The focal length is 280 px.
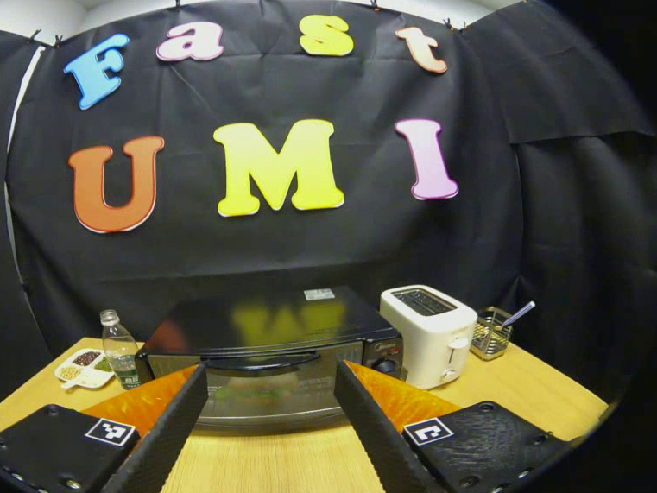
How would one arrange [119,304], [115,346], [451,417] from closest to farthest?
[451,417] < [115,346] < [119,304]

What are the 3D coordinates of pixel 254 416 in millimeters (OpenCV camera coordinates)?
(-88, 265, 300)

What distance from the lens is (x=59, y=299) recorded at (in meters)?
0.512

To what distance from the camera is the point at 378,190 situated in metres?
0.737

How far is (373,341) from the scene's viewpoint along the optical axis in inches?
11.38

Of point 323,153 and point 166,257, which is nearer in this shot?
point 166,257

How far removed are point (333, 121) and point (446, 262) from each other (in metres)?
0.573

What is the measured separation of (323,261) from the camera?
27.78 inches

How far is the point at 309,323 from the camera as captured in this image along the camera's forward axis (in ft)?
1.110

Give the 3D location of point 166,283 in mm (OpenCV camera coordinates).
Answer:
(-412, 110, 613)

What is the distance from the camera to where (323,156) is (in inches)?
28.08

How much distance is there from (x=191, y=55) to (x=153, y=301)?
2.778 feet

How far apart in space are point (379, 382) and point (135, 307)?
72.6 cm

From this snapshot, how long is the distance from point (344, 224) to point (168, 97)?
2.114 ft

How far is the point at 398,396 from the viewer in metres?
0.104

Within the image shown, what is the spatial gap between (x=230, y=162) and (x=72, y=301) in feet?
2.191

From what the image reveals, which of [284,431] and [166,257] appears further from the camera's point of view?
[166,257]

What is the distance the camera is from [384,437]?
73 mm

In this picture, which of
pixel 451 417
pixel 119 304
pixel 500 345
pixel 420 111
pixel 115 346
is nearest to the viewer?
pixel 451 417

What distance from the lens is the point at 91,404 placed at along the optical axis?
268 mm

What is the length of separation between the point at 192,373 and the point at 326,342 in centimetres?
18.7

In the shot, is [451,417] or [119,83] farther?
[119,83]

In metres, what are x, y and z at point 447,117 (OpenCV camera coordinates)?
(0.411, -0.465, 0.750)
